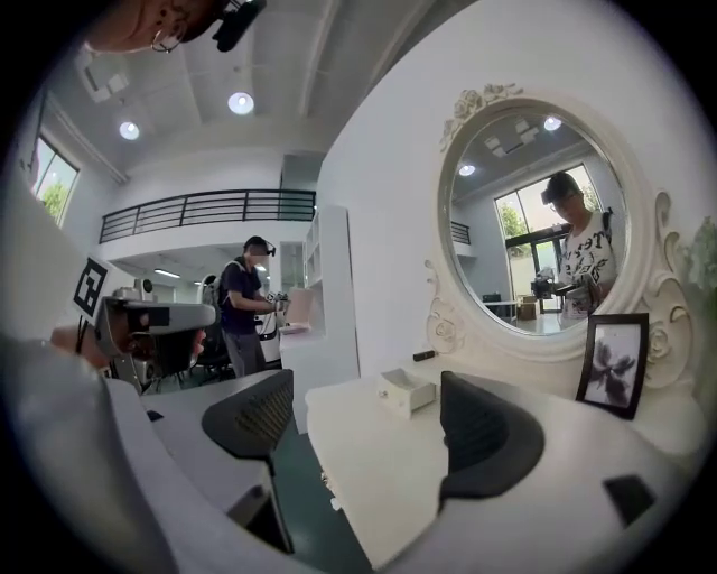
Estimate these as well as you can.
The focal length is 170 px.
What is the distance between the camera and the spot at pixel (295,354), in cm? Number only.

118.7

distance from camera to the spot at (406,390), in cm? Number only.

36.8

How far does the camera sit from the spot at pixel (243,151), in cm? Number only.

284.2

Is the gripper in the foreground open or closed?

It is open

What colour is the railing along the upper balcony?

Black

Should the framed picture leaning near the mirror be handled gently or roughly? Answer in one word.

Gently

